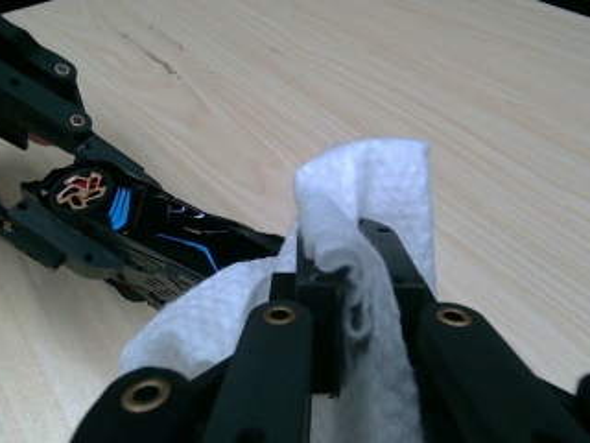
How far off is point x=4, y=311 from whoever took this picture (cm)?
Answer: 18.3 centimeters.
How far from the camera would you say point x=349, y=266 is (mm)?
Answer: 78 millimeters.
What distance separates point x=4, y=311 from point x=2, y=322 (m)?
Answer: 0.006 meters.
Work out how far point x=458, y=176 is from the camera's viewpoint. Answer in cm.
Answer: 23.3 centimeters.
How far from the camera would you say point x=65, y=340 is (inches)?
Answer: 6.8 inches.
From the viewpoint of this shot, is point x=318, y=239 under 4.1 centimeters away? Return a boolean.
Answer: False
